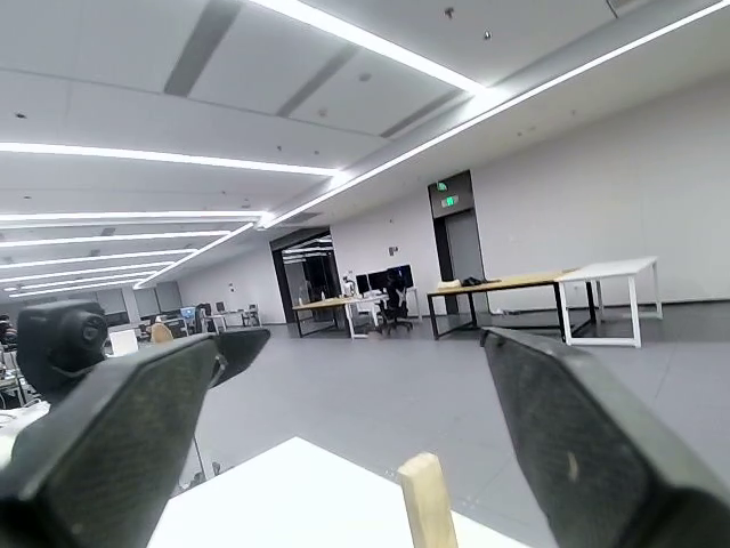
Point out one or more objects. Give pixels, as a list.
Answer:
- doorway [462, 267]
- small green lit sign [445, 201]

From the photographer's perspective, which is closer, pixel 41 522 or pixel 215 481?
pixel 41 522

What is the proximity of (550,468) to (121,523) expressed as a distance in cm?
7.9

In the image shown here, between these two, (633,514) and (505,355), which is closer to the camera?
(633,514)

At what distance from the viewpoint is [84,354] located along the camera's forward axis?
24.6 centimetres

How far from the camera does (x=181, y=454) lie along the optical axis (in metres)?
0.077

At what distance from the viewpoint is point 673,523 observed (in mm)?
45

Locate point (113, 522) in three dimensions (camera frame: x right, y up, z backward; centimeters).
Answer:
(-4.1, -3.7, -5.7)

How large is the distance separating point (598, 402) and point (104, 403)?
3.31 inches

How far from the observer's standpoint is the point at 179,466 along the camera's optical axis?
0.077 m

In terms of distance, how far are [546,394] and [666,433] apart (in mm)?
19

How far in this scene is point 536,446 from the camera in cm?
7.2

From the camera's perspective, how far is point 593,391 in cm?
6.1

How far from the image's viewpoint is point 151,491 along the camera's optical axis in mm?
67

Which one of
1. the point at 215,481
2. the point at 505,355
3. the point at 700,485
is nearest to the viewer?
the point at 700,485

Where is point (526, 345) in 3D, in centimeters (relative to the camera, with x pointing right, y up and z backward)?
(3.6, -1.0, -7.6)

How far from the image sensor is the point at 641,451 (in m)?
0.050
